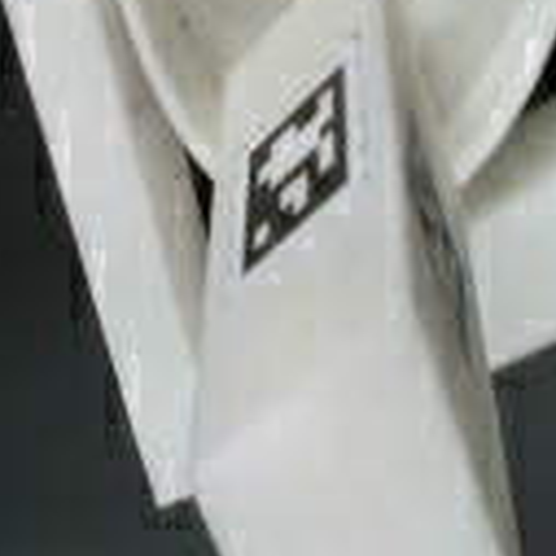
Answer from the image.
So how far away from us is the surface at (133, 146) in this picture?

16.1 centimeters

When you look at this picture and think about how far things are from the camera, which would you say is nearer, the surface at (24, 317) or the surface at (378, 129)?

the surface at (378, 129)

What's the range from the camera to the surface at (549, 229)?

15.1 centimeters

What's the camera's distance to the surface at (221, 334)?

10.7 centimeters

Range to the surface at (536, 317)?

15.5 centimeters

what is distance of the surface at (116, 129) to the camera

16.0 centimeters

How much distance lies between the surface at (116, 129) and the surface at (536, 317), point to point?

9.8 centimeters

